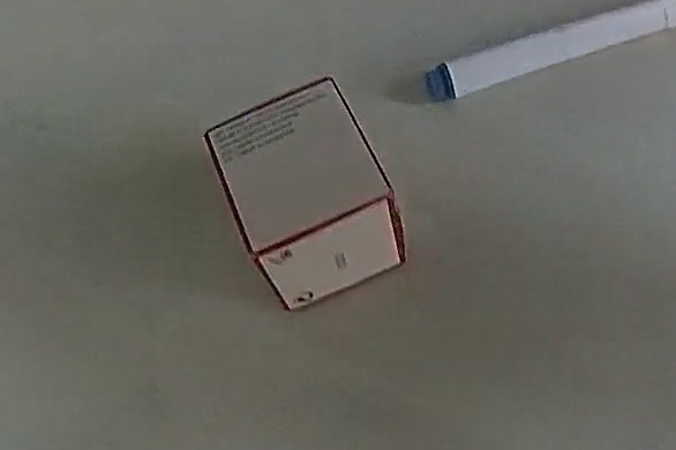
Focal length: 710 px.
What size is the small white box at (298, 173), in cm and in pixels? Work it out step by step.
Real size ≈ 5.3 cm
Endpoints: (267, 101), (349, 287)
Size in pixels = √((349 - 267)² + (287 - 101)²) = 203 px
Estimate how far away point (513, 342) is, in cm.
18.6
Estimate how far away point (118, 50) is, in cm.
25.1
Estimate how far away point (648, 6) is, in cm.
21.4
